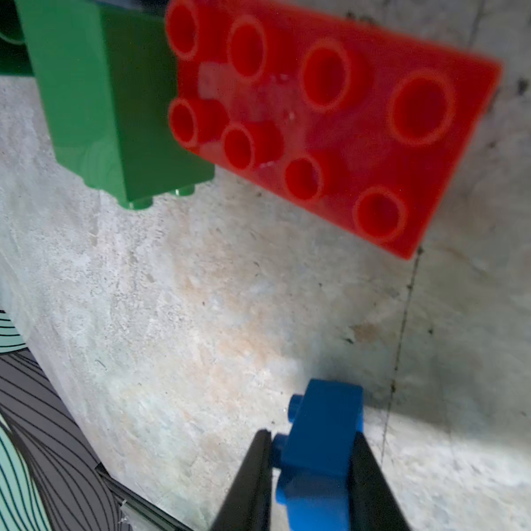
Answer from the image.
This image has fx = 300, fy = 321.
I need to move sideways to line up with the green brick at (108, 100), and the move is 4.3 cm left.
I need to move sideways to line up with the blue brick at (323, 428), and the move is 0.5 cm right.
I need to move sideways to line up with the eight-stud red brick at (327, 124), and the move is 0.4 cm right.
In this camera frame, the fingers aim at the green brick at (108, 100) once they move up.
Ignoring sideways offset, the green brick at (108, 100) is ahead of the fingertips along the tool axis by 1.0 cm.
